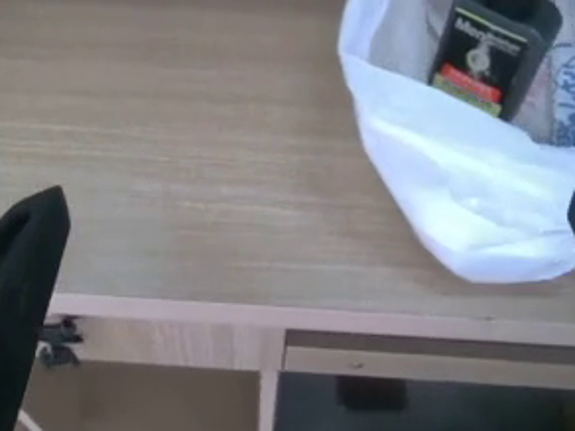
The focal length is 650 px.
Q1. quick check: the surface at (556, 150) or the surface at (302, 126) closer to cam?
A1. The surface at (556, 150).

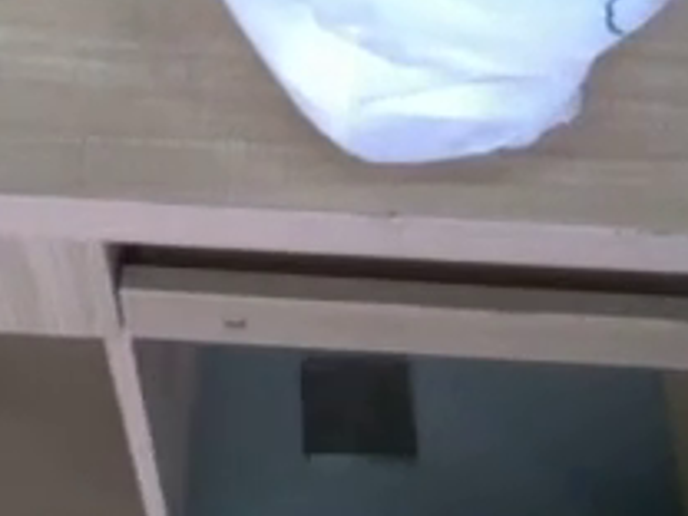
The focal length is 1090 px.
Q2. quick check: the surface at (441, 398) or the surface at (587, 94) closer to cam?
A2. The surface at (587, 94).

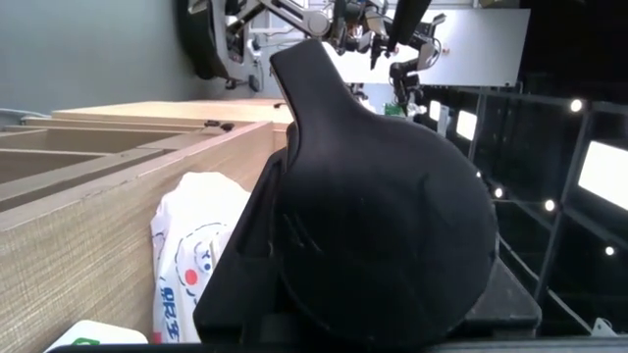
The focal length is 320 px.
Q3. quick check: the surface at (501, 175) or the surface at (217, 249) closer to cam?
A3. The surface at (217, 249).

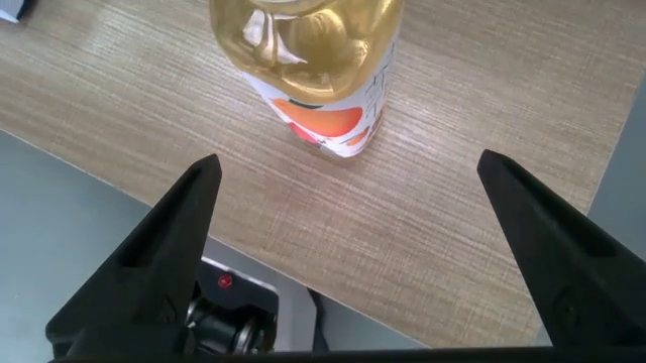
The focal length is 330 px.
Q4. quick check: the surface at (261, 84) or the surface at (591, 147) closer to cam?
A4. The surface at (261, 84).

